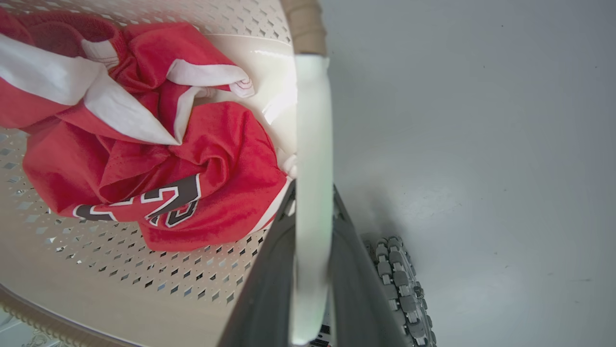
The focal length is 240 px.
Input: Depth reading at the spot at pixel (372, 232)? [cm] Roughly is fine.
Output: 48 cm
Input: Range to the spot at pixel (384, 50)? [cm] Roughly is fine.
Output: 39 cm
Input: From where the camera stands, is the spot at pixel (483, 116) or the spot at pixel (457, 333) closer?
Output: The spot at pixel (483, 116)
Input: farther from camera: the spot at pixel (400, 287) or the spot at pixel (379, 139)?
Output: The spot at pixel (379, 139)
Input: Distance from the spot at pixel (457, 333) to the spot at pixel (372, 232)? [cm] Roughly is fine.
Output: 32 cm
Input: What is the distance between the camera and the spot at pixel (518, 94)? [cm] Roughly is fine.
Output: 36 cm
